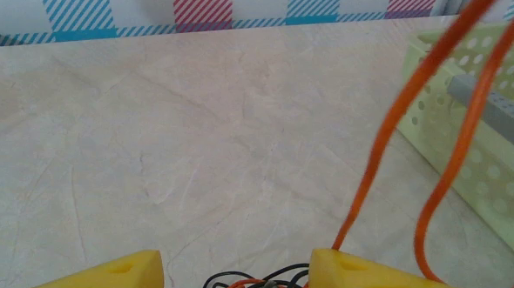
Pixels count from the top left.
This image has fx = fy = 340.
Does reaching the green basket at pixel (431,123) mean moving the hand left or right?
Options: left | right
right
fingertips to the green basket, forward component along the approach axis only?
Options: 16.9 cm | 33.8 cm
16.9 cm
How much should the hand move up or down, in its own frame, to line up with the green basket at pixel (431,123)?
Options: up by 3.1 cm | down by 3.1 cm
down by 3.1 cm
